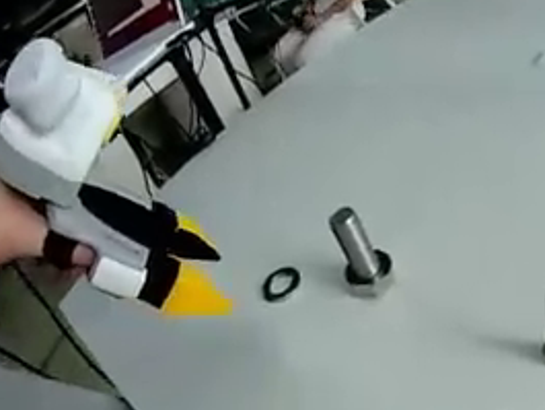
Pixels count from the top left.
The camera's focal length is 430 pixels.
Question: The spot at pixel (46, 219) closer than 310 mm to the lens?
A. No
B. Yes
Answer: B.

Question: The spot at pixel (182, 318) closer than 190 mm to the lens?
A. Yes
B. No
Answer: B.

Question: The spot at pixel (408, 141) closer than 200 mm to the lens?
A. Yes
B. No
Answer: B.

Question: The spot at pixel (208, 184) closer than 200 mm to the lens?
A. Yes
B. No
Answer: B.

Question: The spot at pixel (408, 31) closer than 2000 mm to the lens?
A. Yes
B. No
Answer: A.

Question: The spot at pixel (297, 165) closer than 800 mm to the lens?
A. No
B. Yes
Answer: B.

